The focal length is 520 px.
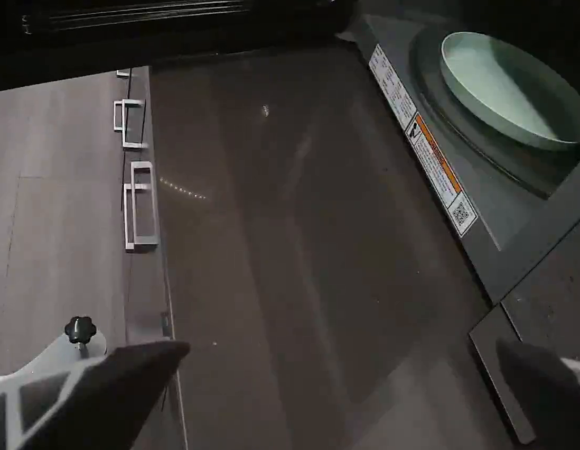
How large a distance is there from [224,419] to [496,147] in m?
0.328

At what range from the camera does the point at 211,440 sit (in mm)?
285

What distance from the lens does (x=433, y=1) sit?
594 mm

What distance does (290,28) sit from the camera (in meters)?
0.580

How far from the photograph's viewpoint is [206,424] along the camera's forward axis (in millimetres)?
289

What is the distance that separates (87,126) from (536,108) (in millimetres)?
1426

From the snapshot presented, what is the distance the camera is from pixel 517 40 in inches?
26.15

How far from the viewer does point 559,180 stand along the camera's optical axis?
1.435ft

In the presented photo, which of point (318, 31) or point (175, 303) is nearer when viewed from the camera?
point (175, 303)

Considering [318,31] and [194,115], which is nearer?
[194,115]

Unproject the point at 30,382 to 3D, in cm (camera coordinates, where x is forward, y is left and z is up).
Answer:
(8.7, 4.5, -2.7)

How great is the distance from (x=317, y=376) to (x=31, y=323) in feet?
3.372

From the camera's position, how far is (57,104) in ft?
5.374

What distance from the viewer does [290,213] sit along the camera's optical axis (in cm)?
41.1

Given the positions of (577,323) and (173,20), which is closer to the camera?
(577,323)

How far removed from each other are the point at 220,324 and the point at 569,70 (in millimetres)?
613

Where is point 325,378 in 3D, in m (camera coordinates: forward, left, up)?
(0.327, -0.021, -0.098)

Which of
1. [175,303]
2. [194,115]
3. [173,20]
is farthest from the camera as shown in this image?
[173,20]

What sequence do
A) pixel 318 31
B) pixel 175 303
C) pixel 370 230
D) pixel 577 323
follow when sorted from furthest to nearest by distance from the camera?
pixel 318 31, pixel 370 230, pixel 175 303, pixel 577 323

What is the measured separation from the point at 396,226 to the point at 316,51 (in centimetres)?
25.8

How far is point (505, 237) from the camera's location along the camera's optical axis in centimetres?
38.9

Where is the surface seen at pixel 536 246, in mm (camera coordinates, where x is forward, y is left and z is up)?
(342, -171, -15)

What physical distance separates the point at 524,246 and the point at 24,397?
1.128 feet
